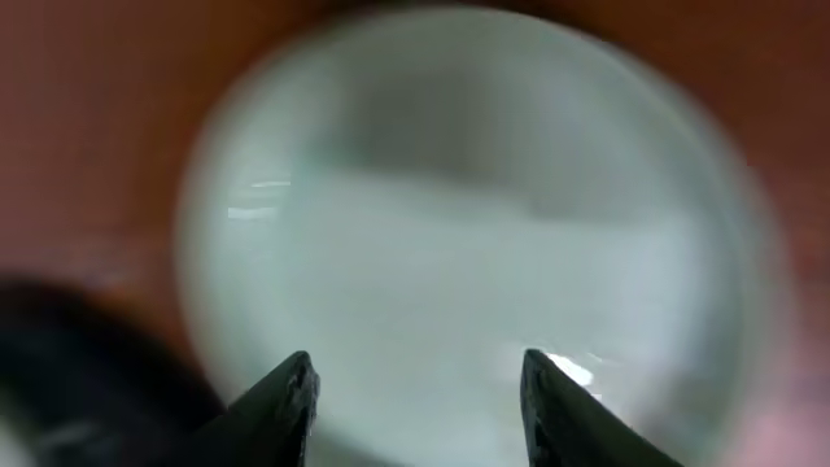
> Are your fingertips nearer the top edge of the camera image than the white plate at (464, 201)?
No.
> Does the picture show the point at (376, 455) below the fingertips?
Yes.
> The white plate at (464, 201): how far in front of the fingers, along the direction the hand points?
67 mm.
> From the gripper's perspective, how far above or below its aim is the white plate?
Up: 19 mm.
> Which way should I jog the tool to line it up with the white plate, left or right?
Right.
